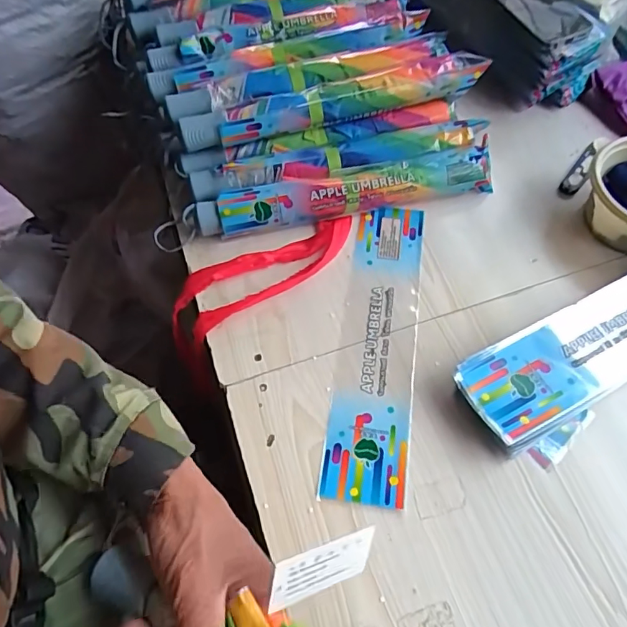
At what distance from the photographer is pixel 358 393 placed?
0.47 m

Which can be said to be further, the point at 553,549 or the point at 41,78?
the point at 41,78

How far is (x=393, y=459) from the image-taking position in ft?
1.45

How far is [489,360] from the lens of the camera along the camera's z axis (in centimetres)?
45.7

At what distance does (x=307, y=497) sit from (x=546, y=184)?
465 millimetres

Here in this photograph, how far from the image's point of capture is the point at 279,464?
443 millimetres

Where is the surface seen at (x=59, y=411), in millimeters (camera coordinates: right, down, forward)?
(-181, 70, 348)

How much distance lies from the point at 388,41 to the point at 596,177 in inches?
11.85

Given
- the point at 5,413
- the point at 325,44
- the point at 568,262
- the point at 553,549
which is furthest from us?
the point at 325,44

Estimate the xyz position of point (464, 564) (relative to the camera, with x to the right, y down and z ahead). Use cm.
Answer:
(12.5, 20.7, 40.5)

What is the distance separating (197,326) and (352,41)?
1.337ft

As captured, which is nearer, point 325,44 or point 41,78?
point 325,44

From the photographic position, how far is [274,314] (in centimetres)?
51.3

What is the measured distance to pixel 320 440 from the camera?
0.45 m

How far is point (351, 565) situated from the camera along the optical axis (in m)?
0.32

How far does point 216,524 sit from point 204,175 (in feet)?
1.26

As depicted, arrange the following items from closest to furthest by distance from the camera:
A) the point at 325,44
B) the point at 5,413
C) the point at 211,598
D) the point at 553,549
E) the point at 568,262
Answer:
the point at 211,598, the point at 5,413, the point at 553,549, the point at 568,262, the point at 325,44

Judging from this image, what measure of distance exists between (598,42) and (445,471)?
0.56 meters

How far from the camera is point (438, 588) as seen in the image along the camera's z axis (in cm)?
39.5

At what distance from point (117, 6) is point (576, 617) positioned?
0.91 m

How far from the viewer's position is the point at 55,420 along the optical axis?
0.35 metres

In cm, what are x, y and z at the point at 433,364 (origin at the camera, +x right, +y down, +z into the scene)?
(11.9, 5.1, 48.8)
